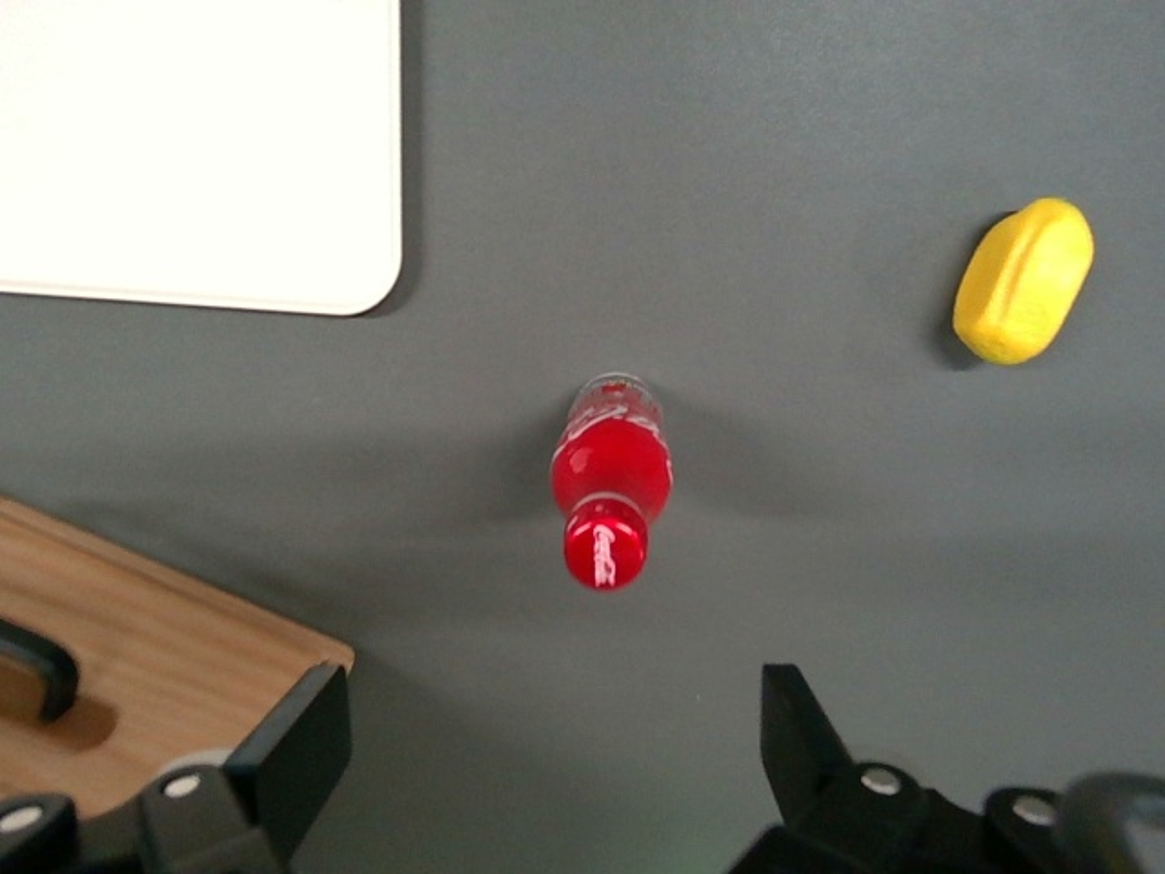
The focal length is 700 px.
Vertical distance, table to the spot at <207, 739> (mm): 110
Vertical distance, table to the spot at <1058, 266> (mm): 46
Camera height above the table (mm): 389
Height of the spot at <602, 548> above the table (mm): 183
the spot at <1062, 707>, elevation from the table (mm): 0
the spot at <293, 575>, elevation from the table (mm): 0
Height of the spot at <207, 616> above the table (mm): 28
